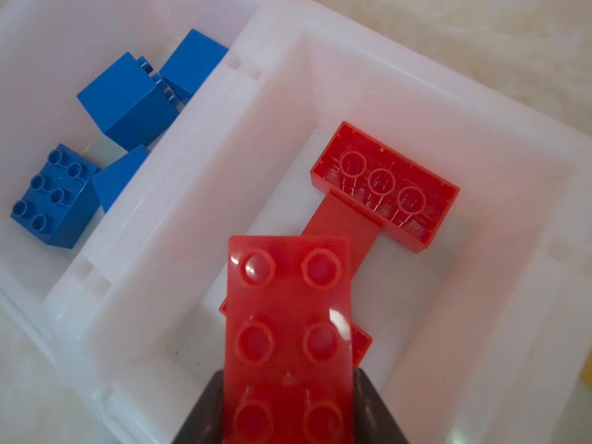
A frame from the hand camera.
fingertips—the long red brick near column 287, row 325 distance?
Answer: approx 0.029 m
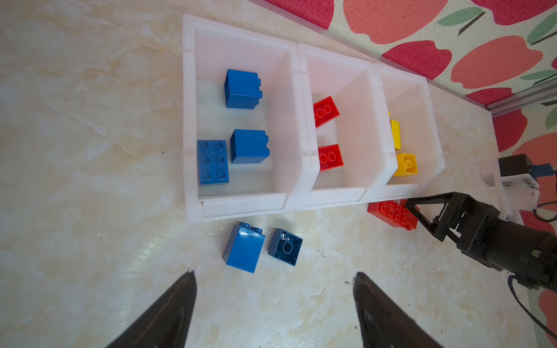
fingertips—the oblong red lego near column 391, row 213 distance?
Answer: approx 0.284 m
